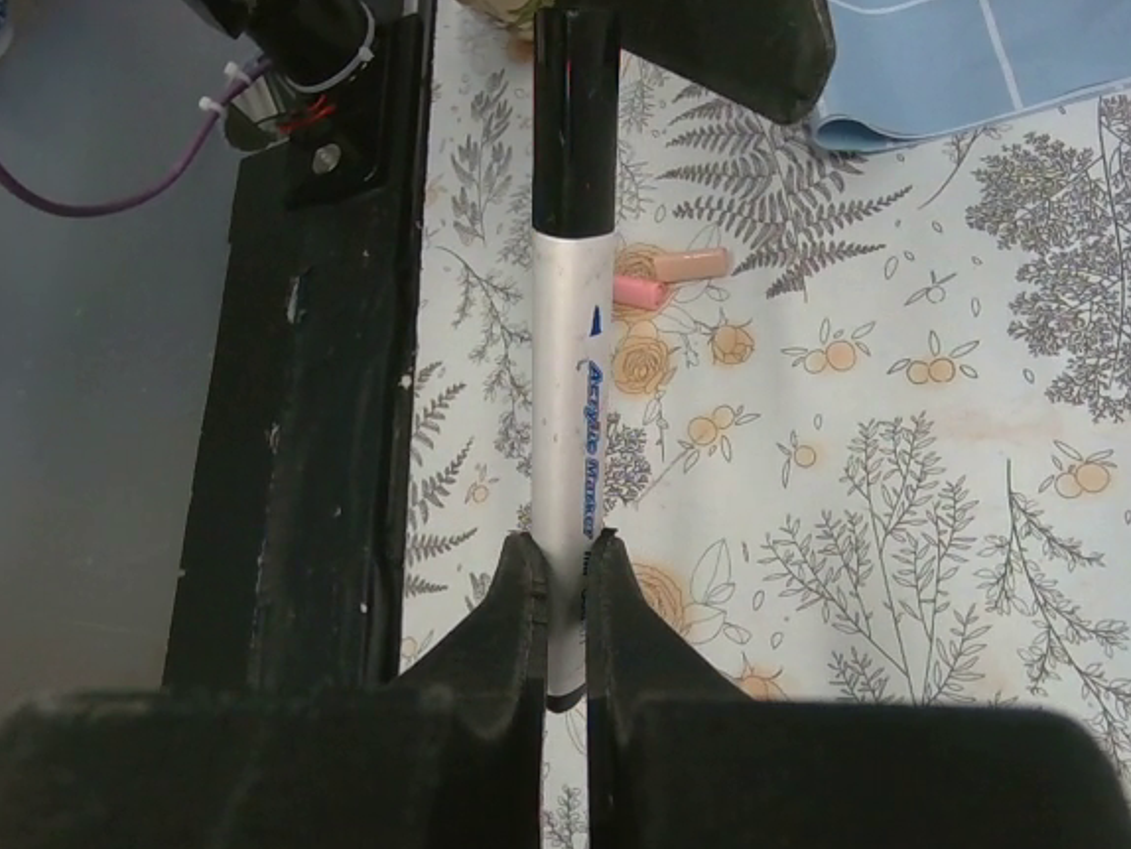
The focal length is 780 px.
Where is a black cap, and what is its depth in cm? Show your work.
Location: (576, 40)
Endpoints: (535, 122), (618, 123)
Span in the image = √((618 − 535)² + (123 − 122)²) = 83 px
Real span ≈ 1.2 cm
Depth = focal length × real span ÷ span in the image = 780 × 1.2 ÷ 83 = 11.3 cm
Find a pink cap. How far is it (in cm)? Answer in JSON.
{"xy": [643, 292], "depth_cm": 33.6}
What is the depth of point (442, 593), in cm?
33.5
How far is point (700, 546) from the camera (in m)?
0.298
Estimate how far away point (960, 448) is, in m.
0.273
